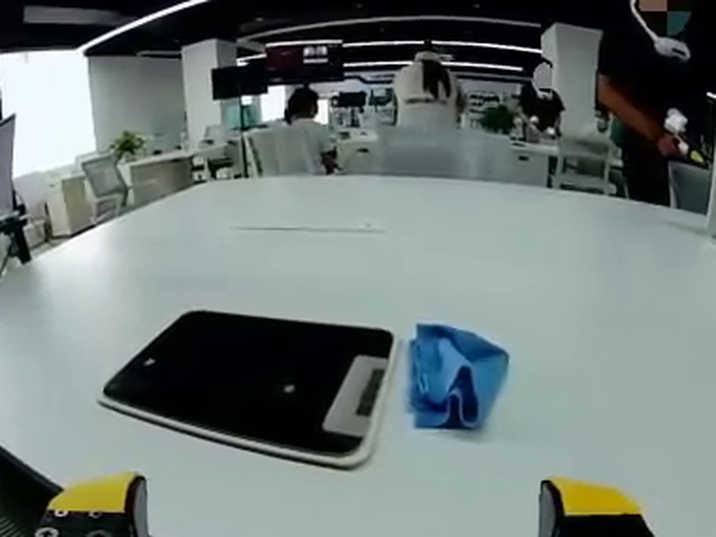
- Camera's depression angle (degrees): 22°
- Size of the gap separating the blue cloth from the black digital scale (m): 0.016m
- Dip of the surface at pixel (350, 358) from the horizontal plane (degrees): 1°
